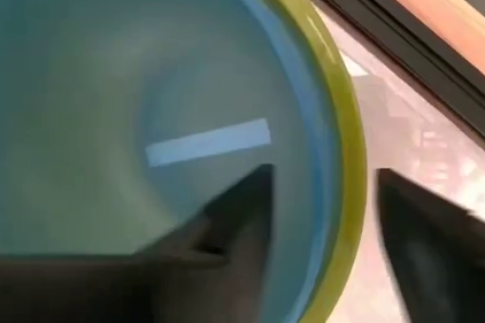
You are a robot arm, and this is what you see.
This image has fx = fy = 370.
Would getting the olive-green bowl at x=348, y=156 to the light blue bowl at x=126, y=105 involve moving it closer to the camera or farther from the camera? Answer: Farther.
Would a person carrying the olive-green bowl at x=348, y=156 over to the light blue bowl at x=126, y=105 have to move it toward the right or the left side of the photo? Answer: Left.
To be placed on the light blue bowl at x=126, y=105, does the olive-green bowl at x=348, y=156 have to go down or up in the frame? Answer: Up.
